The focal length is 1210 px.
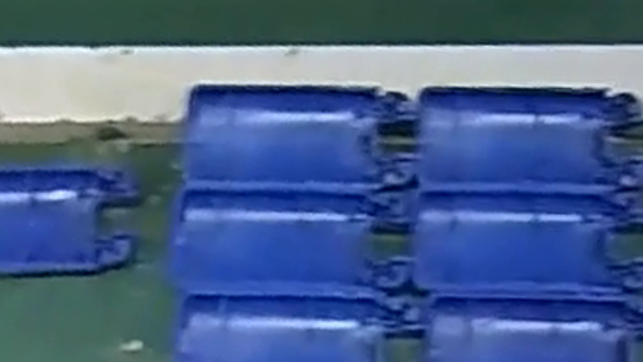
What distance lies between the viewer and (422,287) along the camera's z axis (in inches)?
18.60

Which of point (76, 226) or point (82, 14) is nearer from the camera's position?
point (76, 226)

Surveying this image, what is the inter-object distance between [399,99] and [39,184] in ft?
0.50

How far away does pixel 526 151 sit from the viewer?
0.50 metres

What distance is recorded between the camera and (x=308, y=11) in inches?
28.14

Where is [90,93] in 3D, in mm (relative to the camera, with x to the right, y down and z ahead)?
(-99, -38, 517)

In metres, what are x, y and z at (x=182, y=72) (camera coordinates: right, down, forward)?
(-0.059, -0.046, 0.516)

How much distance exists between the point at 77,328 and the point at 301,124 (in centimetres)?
12.4

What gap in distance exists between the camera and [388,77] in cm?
50.9

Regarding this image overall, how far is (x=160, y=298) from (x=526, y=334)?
14.5 cm

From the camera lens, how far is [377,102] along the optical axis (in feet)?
1.66

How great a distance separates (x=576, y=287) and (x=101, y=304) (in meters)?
0.19

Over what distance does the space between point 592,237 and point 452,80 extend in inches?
3.42

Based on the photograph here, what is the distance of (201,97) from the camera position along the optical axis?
50.9 cm

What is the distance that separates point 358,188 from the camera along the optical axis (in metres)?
0.50

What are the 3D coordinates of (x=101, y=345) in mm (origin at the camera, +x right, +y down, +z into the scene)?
(-86, 64, 472)

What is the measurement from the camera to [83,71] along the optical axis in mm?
520

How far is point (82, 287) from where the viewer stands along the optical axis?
480 mm

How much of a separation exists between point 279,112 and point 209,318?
0.09 metres

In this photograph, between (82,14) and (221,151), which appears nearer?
(221,151)
